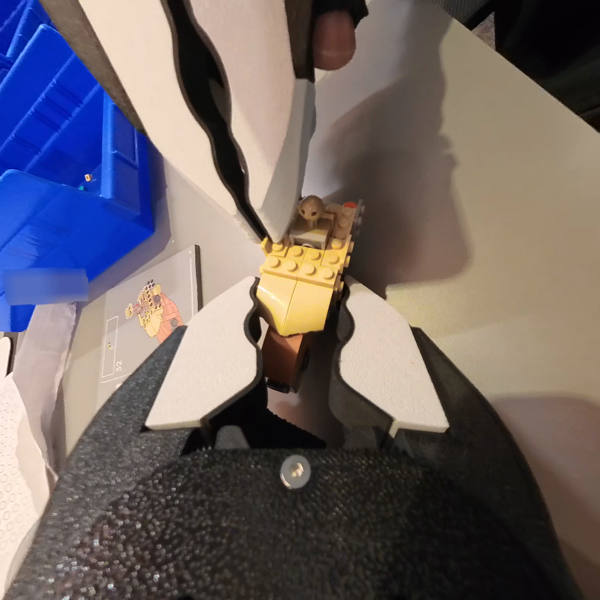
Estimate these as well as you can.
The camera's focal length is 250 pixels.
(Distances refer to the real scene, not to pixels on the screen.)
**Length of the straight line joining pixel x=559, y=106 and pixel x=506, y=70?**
About 38 millimetres

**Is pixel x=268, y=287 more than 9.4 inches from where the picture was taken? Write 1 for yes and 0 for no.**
0

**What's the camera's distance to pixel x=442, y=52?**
About 161 millimetres

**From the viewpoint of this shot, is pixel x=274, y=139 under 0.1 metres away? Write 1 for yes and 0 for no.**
1

